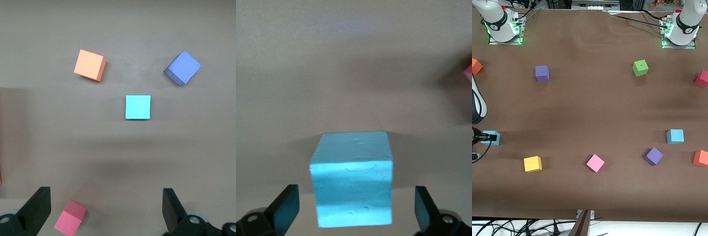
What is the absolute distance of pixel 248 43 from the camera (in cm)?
17.8

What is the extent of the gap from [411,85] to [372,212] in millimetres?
115

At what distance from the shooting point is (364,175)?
147 mm

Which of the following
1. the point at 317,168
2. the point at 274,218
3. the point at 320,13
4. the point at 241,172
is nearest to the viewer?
the point at 274,218

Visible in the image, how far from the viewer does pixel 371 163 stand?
143mm

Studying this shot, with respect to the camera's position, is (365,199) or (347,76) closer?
(365,199)

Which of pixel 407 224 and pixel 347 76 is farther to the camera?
pixel 407 224

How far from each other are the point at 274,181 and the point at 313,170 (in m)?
0.099

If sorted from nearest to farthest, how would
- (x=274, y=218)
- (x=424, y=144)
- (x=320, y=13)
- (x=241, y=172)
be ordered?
(x=274, y=218)
(x=320, y=13)
(x=424, y=144)
(x=241, y=172)

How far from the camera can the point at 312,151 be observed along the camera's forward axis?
0.685 feet

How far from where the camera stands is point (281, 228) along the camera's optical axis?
0.411 feet

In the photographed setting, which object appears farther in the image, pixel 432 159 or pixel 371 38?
pixel 432 159

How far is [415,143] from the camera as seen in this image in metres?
0.199

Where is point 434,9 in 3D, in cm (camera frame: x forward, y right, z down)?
(15.9, 6.7, -9.1)

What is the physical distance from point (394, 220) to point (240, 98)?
0.699 ft

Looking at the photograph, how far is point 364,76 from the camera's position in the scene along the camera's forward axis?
18.1 centimetres

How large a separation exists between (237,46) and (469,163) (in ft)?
0.827

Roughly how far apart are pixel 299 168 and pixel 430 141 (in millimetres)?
140

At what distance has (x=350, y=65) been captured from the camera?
7.02 inches

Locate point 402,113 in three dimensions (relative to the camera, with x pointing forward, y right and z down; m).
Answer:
(0.190, 0.048, -0.005)

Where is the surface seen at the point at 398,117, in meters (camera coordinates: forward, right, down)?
(0.191, 0.044, -0.001)

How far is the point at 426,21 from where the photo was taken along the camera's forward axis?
6.40 inches

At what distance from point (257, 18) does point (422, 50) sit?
0.143 metres
